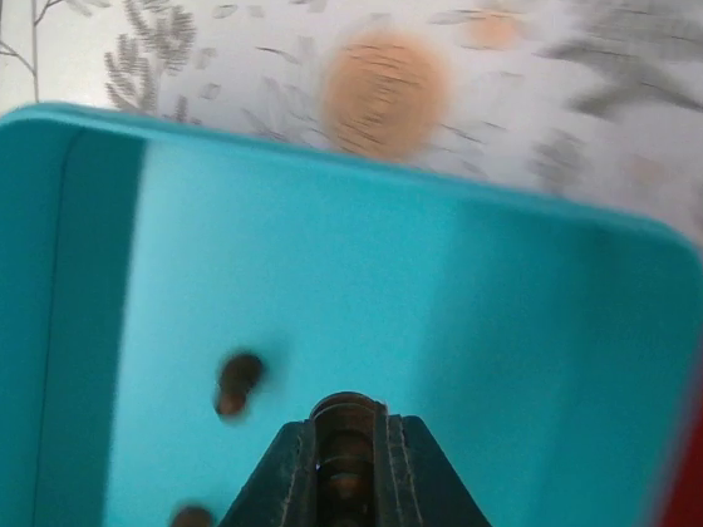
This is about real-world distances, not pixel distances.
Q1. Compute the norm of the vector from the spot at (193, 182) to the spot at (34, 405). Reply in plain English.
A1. The spot at (193, 182) and the spot at (34, 405) sit about 9.3 centimetres from each other.

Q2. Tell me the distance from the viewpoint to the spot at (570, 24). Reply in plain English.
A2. In this image, the depth of the spot at (570, 24) is roughly 17.1 centimetres.

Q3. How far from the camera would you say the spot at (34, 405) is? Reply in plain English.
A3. The spot at (34, 405) is at a depth of 17.9 centimetres.

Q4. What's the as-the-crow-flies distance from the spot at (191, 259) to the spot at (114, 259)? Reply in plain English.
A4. From the spot at (191, 259) to the spot at (114, 259) it is 2.5 centimetres.

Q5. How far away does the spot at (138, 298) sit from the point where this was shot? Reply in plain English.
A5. The distance between the lens and the spot at (138, 298) is 18.0 centimetres.

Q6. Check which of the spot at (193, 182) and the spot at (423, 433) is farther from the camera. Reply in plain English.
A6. Given the spot at (193, 182) and the spot at (423, 433), the farther one from the lens is the spot at (193, 182).

